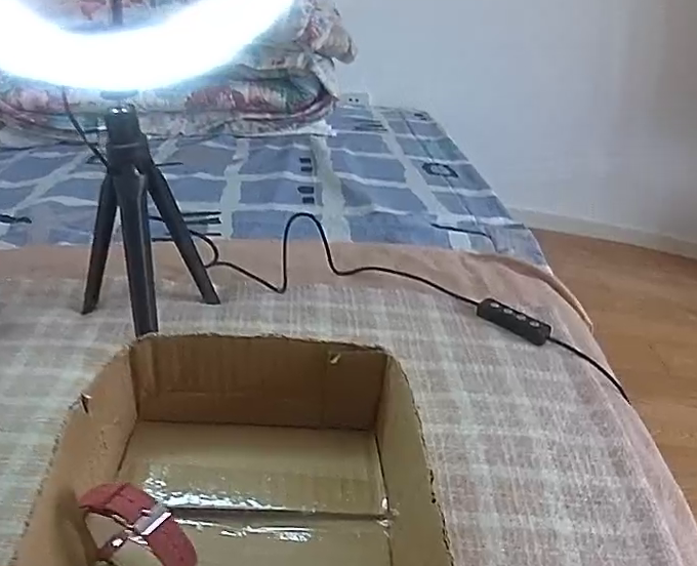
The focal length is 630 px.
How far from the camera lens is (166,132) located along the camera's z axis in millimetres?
1217

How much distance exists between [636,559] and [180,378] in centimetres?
30.2

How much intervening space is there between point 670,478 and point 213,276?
0.443 metres

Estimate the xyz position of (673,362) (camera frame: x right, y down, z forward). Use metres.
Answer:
(0.721, 0.125, 1.252)

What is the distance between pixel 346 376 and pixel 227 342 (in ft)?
0.247

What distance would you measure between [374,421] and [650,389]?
0.950m

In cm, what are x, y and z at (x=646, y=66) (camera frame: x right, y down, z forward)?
(90.2, -68.4, 166.3)

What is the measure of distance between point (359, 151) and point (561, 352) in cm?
74.6

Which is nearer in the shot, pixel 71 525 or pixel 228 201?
pixel 71 525

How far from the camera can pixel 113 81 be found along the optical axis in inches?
15.71

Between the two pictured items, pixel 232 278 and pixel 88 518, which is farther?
pixel 232 278

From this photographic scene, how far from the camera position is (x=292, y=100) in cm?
122.0

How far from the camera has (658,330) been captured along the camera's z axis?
4.505ft

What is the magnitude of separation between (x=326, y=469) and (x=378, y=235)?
0.441 m

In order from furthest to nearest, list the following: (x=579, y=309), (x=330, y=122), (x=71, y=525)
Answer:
(x=330, y=122) → (x=579, y=309) → (x=71, y=525)

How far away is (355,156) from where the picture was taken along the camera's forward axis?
1.144m

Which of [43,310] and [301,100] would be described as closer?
[43,310]

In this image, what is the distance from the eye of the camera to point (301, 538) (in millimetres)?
309

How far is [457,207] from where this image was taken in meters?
0.928

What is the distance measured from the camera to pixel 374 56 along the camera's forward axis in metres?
1.669

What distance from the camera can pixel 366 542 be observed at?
0.312 m

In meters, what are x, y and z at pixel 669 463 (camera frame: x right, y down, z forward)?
(0.555, 0.259, 0.937)

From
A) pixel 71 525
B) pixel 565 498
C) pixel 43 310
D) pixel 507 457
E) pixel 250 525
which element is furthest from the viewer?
pixel 43 310
